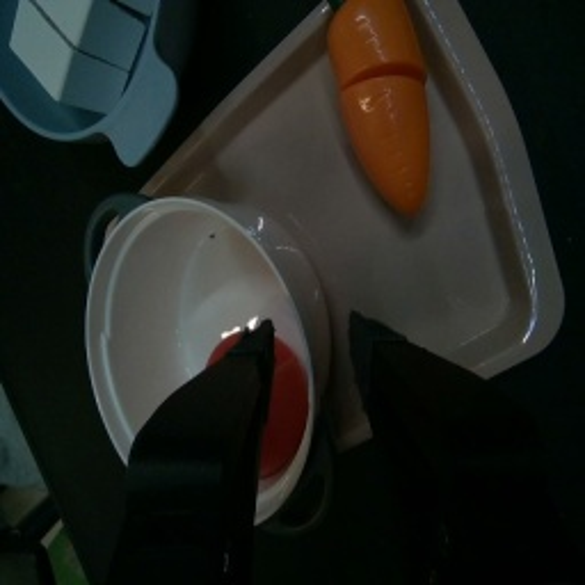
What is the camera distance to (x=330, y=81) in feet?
0.665

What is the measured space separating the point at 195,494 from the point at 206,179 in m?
0.186

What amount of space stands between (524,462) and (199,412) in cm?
6.8

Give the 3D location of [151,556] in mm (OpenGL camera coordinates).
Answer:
(-26, -37, -65)

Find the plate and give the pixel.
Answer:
(469, 231)

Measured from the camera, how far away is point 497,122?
7.01 inches

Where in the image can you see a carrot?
[385, 103]

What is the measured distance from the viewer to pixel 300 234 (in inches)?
8.55

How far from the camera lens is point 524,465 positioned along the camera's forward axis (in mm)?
71

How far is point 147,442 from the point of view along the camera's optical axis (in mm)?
73

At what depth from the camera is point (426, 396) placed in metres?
0.083

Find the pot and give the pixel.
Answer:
(206, 346)

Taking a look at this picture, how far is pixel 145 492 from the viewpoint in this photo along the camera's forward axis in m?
0.070

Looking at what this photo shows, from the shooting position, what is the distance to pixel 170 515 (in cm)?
7.0

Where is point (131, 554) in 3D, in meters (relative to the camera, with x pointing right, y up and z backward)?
(-0.030, -0.037, -0.066)
